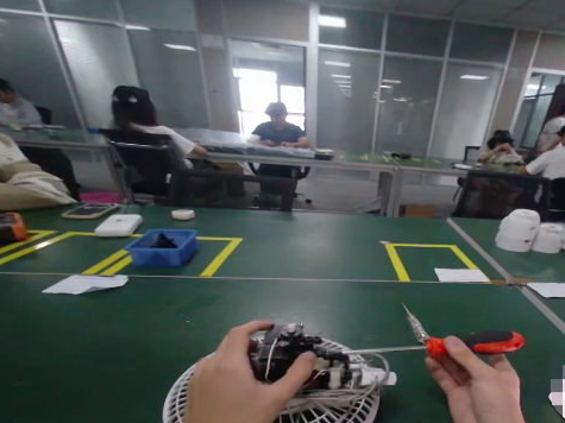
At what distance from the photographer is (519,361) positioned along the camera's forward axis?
403 mm

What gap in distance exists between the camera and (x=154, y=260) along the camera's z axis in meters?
0.80

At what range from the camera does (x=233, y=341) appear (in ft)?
1.10

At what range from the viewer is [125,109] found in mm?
2737

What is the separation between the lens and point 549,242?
0.88 meters

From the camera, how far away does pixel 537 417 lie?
299 mm

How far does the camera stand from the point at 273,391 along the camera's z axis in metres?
0.29

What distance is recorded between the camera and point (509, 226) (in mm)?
903
